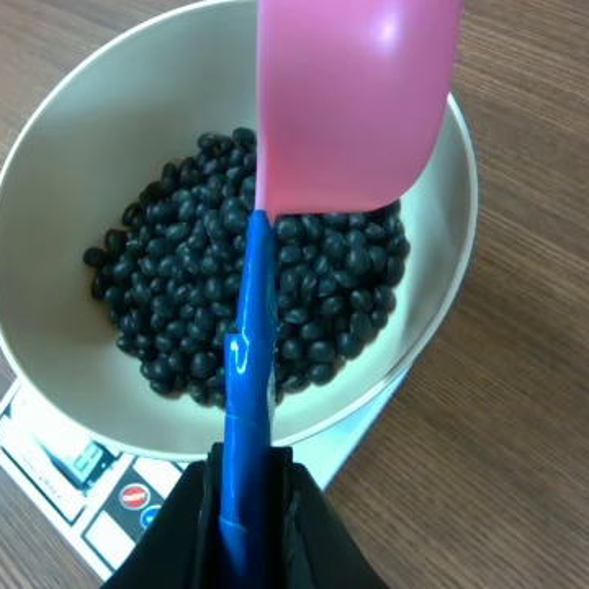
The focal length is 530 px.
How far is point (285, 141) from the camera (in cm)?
10.5
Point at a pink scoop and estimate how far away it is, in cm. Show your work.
Position in the image: (355, 54)
Edges: (259, 110), (444, 110)
Size in the image = 444 - 259 = 185 px
True size ~ 3.8 cm
Depth = focal length * true size / size in the image = 530 * 3.8 / 185 = 10.9 cm
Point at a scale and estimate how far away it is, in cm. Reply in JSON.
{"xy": [97, 488], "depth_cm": 24.2}
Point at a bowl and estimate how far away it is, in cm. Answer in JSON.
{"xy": [162, 89], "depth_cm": 22.8}
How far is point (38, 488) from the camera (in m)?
0.252
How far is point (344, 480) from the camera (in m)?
0.232
